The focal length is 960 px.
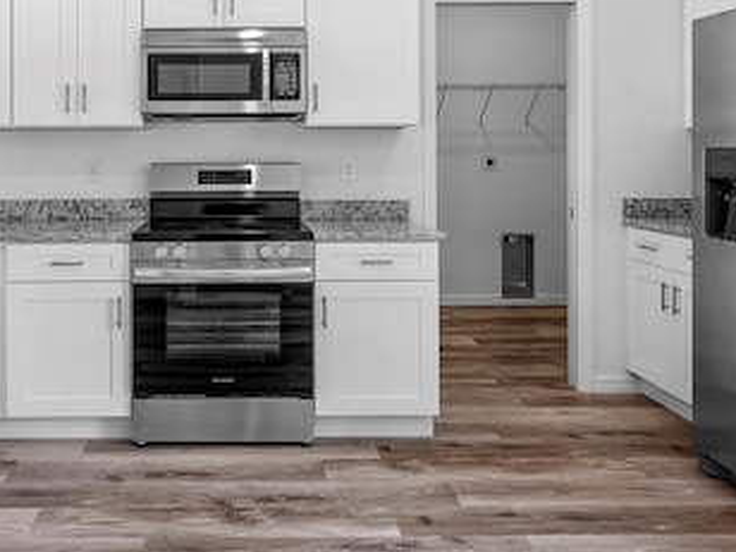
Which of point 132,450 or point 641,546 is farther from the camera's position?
point 132,450

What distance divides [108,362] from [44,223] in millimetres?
915

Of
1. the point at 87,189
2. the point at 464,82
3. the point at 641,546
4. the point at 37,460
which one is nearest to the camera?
the point at 641,546

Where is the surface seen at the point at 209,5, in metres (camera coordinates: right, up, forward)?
(-0.71, 1.21, 4.20)

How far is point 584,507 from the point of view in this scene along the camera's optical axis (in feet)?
11.1

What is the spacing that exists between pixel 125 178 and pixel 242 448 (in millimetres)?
1485

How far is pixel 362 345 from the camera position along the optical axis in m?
4.08

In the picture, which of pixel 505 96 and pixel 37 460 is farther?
pixel 505 96

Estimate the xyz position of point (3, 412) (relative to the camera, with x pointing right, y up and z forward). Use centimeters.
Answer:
(-153, -57, 392)

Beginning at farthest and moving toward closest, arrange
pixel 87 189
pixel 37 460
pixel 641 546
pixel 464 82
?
pixel 464 82
pixel 87 189
pixel 37 460
pixel 641 546

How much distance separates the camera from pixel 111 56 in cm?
417

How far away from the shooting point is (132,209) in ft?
15.1

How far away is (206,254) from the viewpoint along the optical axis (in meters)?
3.91

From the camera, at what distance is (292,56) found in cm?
419

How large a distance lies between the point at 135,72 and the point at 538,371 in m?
2.81

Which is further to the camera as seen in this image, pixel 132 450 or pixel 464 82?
pixel 464 82

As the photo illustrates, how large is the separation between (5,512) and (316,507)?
104 cm

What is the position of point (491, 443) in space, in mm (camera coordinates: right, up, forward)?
(504, -697, 4131)

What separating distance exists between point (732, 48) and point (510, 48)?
4.93m

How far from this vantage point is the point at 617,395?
4986 mm

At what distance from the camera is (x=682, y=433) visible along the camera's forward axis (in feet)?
14.2

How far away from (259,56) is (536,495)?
7.04 feet

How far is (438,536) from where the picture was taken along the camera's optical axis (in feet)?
10.1
